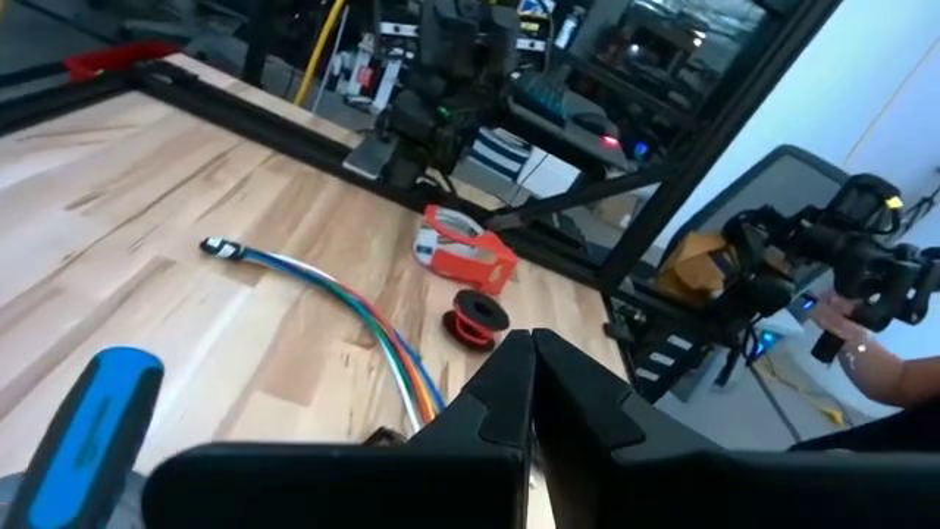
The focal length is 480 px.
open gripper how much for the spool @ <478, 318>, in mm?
54 mm.
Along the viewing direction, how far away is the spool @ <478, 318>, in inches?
20.1 in.
